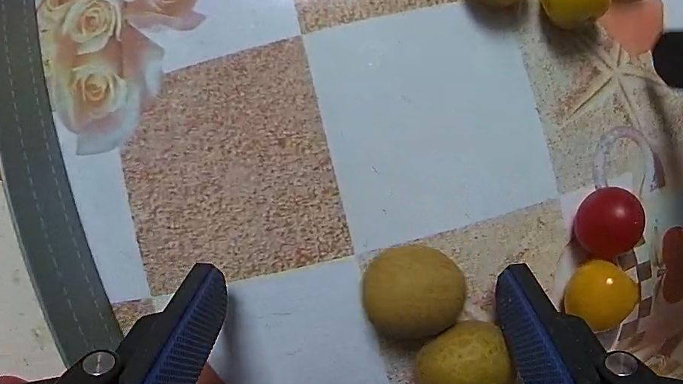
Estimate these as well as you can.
Q: If the pale yellow round fruit @ (x=415, y=291) got shoved toward the red tomato @ (x=608, y=226), would it move to the right from the camera's view?
A: Yes.
Q: Coming at the red tomato @ (x=608, y=226) from the same side as the pale yellow round fruit @ (x=415, y=291): is that the right or left in the camera image?
A: Left.
Q: If a horizontal line swept down the image from its top edge, which would it touch first, the pale yellow round fruit @ (x=415, y=291) or the red tomato @ (x=608, y=226)?
A: The red tomato.
